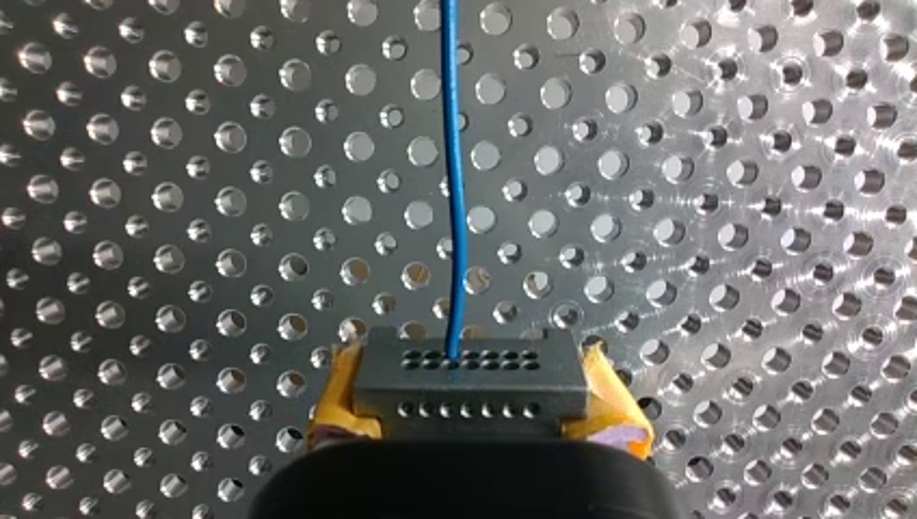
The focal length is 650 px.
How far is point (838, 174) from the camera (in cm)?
20.5
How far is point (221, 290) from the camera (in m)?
0.21
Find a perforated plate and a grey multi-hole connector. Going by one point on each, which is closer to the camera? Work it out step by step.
Perforated plate: at (693, 132), depth ~ 20.3 cm
Grey multi-hole connector: at (500, 394), depth ~ 11.0 cm
Comparison: 11.0 < 20.3
Closer: grey multi-hole connector
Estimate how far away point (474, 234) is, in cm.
20.9
